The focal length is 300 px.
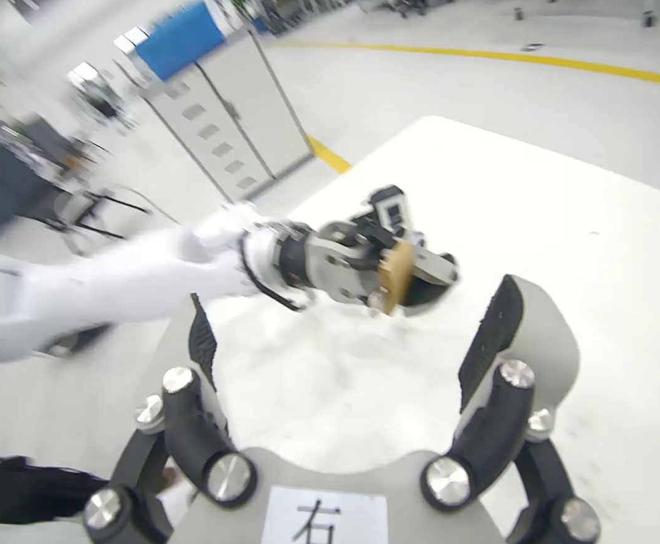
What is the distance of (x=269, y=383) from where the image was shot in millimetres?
401

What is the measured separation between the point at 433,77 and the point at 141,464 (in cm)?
306.7

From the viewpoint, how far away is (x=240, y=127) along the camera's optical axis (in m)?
2.11

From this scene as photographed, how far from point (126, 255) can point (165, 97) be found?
203.6 centimetres

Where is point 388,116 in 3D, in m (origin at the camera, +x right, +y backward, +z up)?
(0.495, -2.377, 1.251)

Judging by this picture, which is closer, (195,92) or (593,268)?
(593,268)

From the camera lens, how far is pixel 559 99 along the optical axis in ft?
5.37

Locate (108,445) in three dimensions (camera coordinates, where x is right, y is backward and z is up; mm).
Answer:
(-1104, -1393, -865)

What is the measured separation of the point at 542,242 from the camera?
1.123ft

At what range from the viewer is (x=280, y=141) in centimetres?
228.4

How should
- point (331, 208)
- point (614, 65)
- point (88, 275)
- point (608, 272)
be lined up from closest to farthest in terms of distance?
point (608, 272)
point (88, 275)
point (331, 208)
point (614, 65)

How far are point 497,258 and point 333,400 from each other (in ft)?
0.85

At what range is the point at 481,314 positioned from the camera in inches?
12.80

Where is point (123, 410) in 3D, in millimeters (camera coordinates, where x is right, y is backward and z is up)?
(-1077, -1488, -725)

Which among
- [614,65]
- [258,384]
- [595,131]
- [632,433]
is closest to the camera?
[632,433]

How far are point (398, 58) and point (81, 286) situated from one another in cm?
364.9

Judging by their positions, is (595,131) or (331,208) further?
(595,131)

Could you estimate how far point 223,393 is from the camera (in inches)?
16.91

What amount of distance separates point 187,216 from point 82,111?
4.20 metres

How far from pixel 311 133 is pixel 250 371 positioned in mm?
2825

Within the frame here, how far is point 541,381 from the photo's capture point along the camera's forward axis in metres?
0.07

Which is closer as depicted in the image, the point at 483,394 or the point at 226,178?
the point at 483,394

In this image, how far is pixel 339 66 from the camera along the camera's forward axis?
144.51 inches
